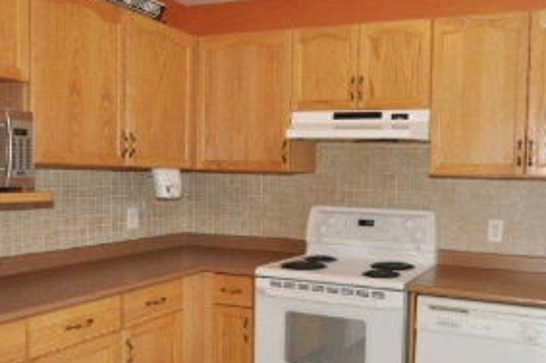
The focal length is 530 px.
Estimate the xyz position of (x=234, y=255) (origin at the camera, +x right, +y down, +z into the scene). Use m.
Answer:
(-0.20, 0.45, 3.22)

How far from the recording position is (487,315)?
212 centimetres

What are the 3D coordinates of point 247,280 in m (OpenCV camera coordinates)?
(-0.10, 0.52, 2.78)

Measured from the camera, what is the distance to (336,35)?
279 cm

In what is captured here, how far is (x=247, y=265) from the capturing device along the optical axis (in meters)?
2.90

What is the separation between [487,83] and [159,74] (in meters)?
1.73

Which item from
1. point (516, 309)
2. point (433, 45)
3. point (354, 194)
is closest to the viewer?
point (516, 309)

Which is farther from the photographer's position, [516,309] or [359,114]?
[359,114]

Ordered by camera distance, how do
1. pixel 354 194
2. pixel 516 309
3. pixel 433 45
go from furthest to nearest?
pixel 354 194 → pixel 433 45 → pixel 516 309

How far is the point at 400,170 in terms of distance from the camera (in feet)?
9.56

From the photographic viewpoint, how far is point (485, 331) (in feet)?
6.96

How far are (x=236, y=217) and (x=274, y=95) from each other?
0.90m

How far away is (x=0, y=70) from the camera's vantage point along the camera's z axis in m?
2.28

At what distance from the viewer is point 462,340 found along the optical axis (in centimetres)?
218

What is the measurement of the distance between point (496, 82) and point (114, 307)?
6.63 feet

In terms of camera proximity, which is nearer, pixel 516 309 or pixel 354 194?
pixel 516 309

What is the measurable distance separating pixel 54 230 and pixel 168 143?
0.71m

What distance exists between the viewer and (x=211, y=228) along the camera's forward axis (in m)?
3.59

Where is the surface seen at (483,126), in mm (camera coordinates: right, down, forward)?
(1032, -268, 2430)

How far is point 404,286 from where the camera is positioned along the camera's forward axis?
2310mm

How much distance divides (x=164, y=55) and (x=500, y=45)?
1.77 m

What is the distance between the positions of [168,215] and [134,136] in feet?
2.66

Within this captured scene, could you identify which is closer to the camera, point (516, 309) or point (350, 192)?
point (516, 309)
